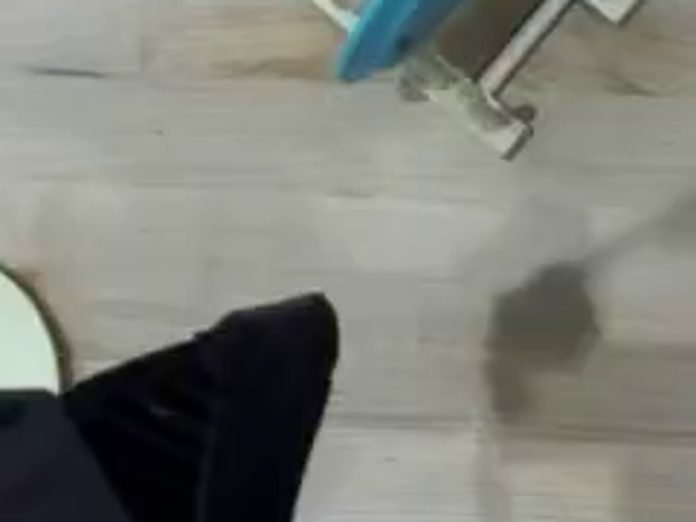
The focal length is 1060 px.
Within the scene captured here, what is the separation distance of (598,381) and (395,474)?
87mm

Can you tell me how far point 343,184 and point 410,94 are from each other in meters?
0.04

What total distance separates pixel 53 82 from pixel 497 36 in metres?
0.18

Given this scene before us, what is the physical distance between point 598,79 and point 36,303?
241 mm

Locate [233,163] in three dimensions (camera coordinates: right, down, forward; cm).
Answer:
(-4.4, -3.9, 44.1)

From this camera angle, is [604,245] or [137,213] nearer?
[604,245]

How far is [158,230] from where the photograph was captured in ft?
1.47

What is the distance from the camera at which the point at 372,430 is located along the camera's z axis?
1.389 ft

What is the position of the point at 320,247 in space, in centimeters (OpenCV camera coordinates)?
(-1.0, -0.5, 43.1)

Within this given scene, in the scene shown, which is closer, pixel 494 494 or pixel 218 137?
pixel 494 494

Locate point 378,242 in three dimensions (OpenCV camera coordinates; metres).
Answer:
(0.013, -0.007, 0.426)

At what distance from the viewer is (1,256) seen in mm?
464

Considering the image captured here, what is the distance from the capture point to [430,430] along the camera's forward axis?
418 millimetres

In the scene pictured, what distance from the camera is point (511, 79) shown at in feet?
1.35

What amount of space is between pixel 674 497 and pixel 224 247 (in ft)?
0.66

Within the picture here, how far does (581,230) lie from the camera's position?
0.41m

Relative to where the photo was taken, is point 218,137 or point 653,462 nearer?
point 653,462

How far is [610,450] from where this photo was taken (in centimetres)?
40.0

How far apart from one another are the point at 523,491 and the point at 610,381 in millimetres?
54

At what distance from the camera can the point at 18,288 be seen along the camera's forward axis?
1.486 feet

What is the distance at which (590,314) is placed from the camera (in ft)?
1.32
